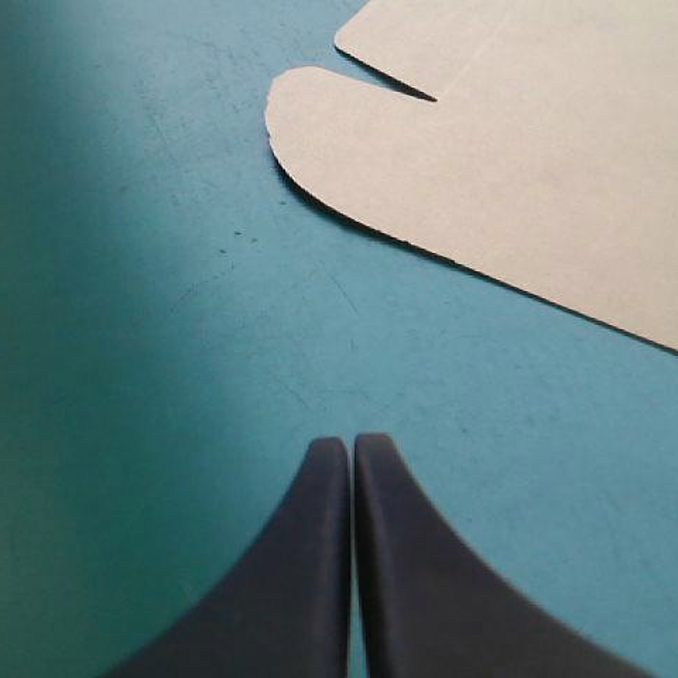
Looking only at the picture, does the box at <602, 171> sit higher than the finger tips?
Yes

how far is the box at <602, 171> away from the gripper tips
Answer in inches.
Approximately 10.7 in

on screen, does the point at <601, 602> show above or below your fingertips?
Below

